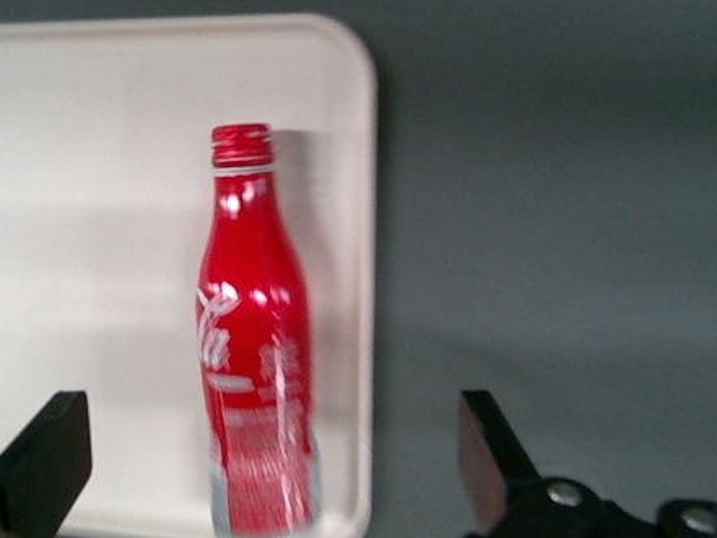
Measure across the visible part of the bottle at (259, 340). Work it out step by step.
Physical size ~ 5.1 cm
Endpoints: (198, 345), (308, 337)
Size in the image = sqrt((308 - 198)**2 + (345 - 337)**2) = 110 px
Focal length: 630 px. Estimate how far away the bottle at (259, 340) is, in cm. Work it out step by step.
Distance from the camera = focal length * physical size / size in the image = 630 * 5.1 / 110 = 29.2 cm
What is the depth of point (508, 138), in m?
0.31
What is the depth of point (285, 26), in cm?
32.2
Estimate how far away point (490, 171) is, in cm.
30.8
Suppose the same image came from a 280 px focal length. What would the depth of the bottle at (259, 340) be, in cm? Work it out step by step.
Distance from the camera = focal length * physical size / size in the image = 280 * 5.1 / 110 = 13.0 cm
